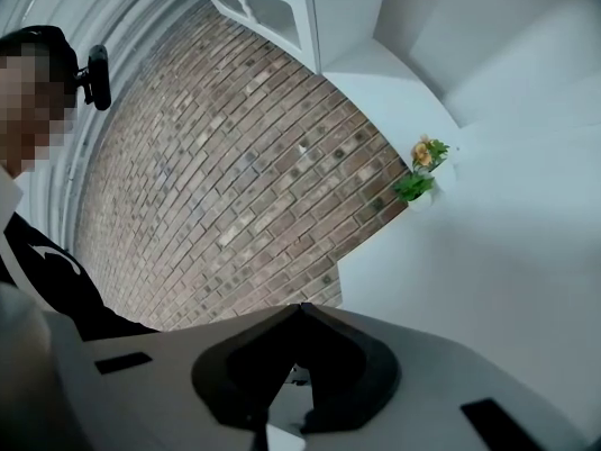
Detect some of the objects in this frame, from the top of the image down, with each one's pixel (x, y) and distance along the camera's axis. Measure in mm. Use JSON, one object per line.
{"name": "potted plant", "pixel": [429, 155], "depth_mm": 349}
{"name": "potted plant", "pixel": [415, 188], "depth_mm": 356}

